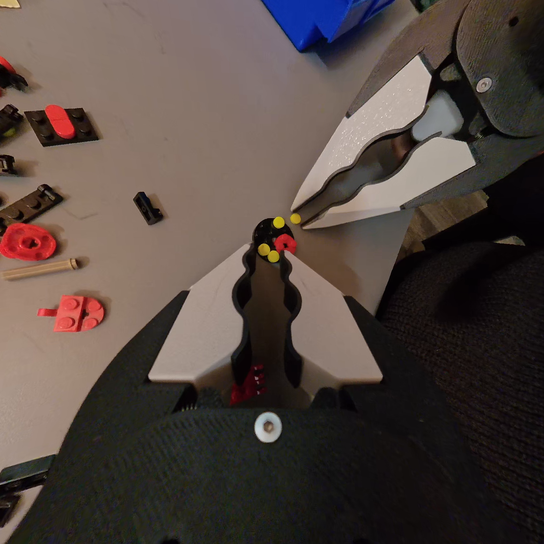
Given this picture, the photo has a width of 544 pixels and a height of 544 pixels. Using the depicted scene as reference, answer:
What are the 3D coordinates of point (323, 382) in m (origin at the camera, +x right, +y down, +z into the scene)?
(0.015, 0.032, 0.067)

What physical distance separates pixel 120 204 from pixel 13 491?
129 millimetres

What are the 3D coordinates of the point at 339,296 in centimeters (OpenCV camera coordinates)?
(2.8, 1.0, 9.4)

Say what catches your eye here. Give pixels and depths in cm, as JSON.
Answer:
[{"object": "plain grey counter", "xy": [191, 88], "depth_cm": 15.3}, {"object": "bright blue plastic bin", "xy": [323, 20], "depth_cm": 17.6}]

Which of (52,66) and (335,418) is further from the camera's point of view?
(52,66)

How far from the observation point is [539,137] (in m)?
0.113

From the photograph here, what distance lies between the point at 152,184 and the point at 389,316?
0.190 meters

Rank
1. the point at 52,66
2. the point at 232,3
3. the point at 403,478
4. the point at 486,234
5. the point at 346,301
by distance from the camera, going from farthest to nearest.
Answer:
the point at 486,234 → the point at 232,3 → the point at 52,66 → the point at 346,301 → the point at 403,478

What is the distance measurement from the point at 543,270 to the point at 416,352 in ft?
0.423

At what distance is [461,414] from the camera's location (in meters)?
0.134

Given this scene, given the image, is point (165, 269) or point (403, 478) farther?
point (165, 269)

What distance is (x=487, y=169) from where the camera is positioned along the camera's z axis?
123mm

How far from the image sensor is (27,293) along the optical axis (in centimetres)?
10.2

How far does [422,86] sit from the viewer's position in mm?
120

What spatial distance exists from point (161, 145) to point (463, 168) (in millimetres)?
174

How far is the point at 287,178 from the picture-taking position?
0.177 metres

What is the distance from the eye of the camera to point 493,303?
0.544 feet

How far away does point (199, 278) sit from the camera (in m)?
0.136
